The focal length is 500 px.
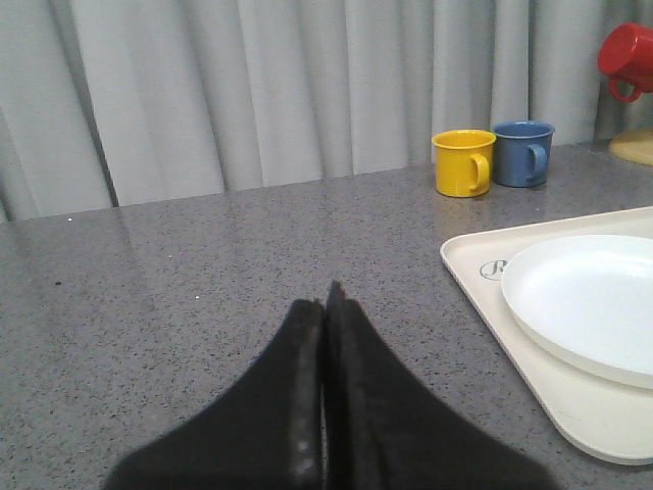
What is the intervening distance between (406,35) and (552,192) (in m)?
0.288

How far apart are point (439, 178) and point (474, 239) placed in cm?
15.7

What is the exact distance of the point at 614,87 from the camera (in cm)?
67.8

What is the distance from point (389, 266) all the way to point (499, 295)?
10.9 centimetres

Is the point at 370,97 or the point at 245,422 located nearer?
the point at 245,422

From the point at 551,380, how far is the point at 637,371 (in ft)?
0.166

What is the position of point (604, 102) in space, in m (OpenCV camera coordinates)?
(0.419, -0.181, 0.764)

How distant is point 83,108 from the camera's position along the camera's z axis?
67.7 centimetres

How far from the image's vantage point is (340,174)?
0.762 meters

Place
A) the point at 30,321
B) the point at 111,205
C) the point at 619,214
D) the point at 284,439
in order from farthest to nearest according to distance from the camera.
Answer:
1. the point at 111,205
2. the point at 619,214
3. the point at 30,321
4. the point at 284,439

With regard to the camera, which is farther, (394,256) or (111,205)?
(111,205)

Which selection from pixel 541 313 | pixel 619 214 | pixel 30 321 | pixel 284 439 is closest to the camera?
pixel 284 439

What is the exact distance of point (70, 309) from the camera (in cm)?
48.0

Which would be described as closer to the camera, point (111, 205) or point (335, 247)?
point (335, 247)

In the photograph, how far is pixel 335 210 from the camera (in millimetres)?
634

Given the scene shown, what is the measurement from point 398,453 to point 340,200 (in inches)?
23.80

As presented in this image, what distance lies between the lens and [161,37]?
63.6 centimetres

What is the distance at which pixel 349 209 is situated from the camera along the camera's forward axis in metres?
0.633

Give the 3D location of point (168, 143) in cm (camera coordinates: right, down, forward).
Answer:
(-21.8, -10.9, 69.1)

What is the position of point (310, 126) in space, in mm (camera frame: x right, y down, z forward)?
(-24, -138, 715)

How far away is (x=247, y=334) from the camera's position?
0.417 metres

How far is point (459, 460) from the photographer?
0.062 meters

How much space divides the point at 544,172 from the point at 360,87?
268 millimetres
